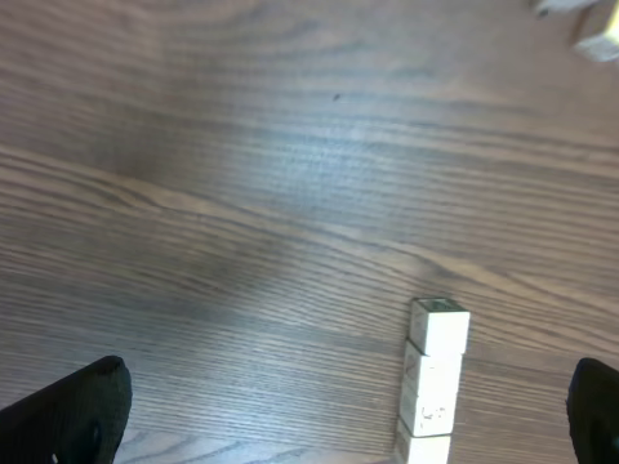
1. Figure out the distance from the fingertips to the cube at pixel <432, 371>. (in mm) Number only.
208
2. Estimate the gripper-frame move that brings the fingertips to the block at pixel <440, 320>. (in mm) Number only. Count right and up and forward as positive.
65, -103, 154
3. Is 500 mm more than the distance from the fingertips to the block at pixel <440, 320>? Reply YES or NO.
YES
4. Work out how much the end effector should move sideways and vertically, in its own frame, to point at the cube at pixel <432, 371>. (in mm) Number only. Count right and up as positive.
61, -138
